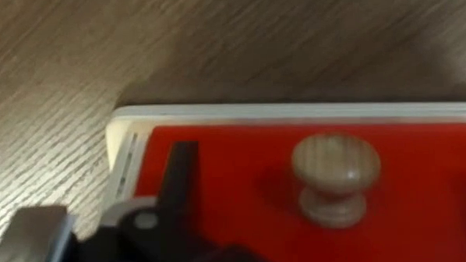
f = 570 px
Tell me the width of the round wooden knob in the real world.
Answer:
Roughly 0.8 inches
